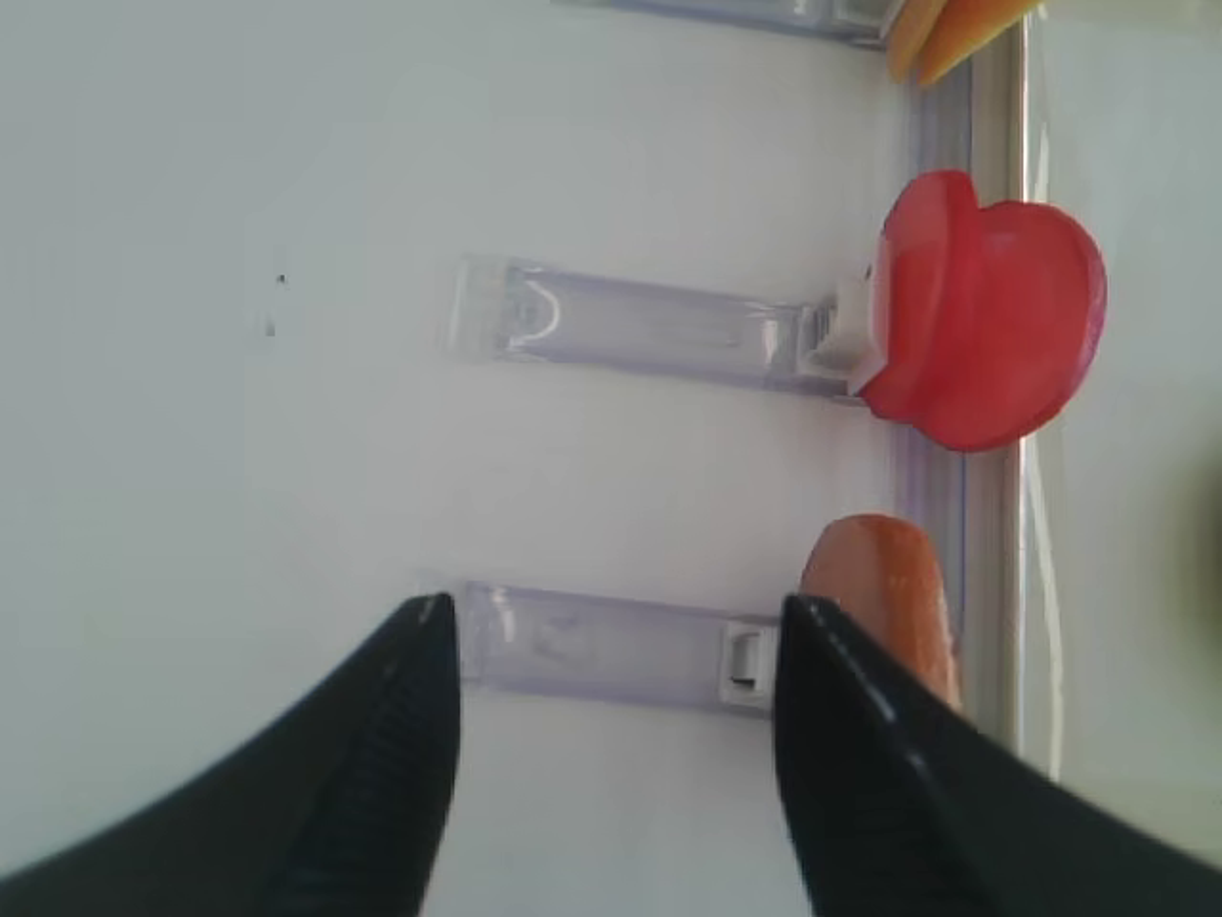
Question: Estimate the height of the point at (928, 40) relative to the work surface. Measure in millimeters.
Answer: 28 mm.

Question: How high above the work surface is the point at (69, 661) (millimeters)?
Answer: 0 mm.

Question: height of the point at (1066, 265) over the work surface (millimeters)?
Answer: 75 mm.

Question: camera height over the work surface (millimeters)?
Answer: 318 mm.

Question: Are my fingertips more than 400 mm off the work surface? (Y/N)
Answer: N.

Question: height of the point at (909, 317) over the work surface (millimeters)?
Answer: 60 mm.

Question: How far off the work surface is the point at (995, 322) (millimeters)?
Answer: 60 mm.

